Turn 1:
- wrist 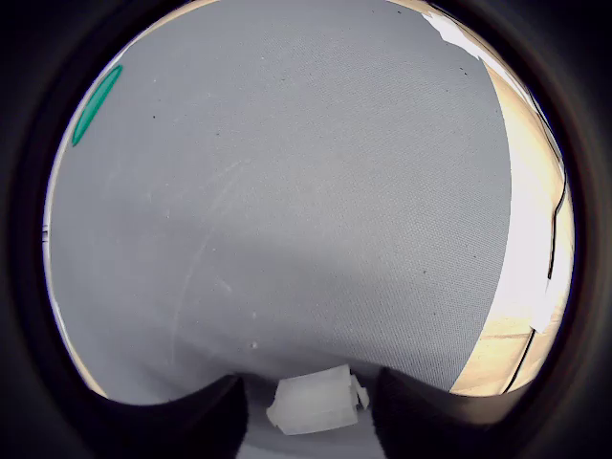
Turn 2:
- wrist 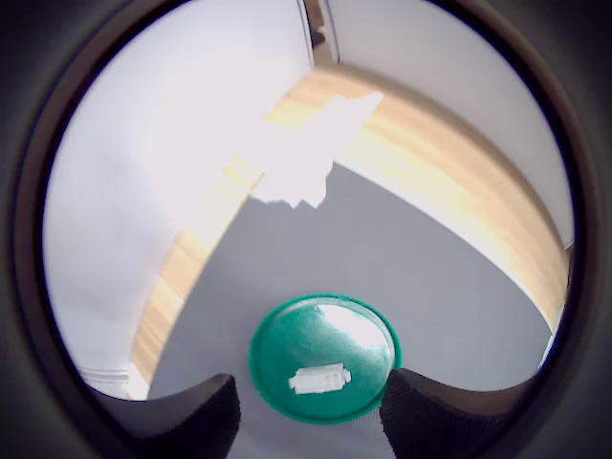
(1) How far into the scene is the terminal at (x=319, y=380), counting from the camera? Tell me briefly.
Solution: Depth: 12.1 centimetres.
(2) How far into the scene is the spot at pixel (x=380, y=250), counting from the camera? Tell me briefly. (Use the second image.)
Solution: 14.9 centimetres, roughly.
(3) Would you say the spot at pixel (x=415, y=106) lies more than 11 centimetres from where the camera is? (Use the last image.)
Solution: yes
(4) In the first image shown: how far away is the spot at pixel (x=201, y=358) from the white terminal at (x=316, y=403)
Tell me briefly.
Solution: Best guess: 4.5 centimetres.
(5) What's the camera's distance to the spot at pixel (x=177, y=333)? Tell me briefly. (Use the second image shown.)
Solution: Somewhere near 15.4 centimetres.
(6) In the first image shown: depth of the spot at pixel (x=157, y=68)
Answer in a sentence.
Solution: I'd estimate 8.2 centimetres.
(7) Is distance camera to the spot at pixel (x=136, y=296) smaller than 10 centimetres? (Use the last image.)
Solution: no
